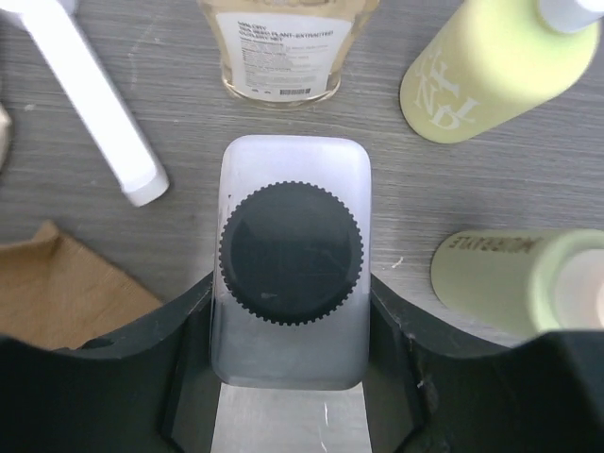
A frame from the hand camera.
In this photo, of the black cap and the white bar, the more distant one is the white bar.
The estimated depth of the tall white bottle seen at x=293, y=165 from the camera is 4 in.
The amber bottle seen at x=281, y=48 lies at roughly 8 in from the camera.
